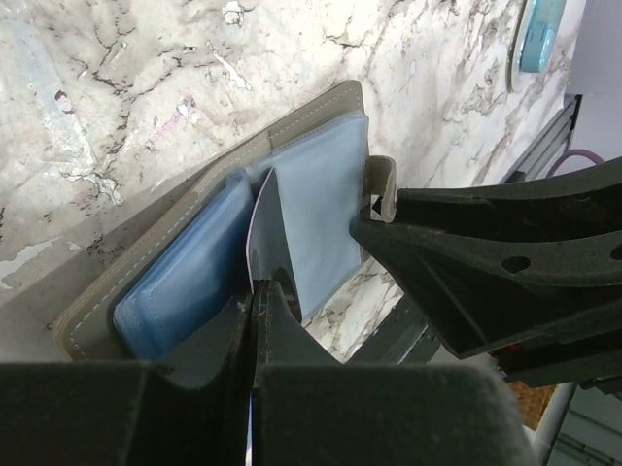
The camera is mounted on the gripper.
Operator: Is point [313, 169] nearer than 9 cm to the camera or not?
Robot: no
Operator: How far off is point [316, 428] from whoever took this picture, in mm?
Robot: 31 mm
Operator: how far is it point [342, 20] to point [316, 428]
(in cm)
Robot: 17.7 cm
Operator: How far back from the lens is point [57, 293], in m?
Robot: 0.111 m
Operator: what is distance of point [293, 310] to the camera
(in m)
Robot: 0.185 m
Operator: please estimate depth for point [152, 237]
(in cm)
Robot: 12.3 cm
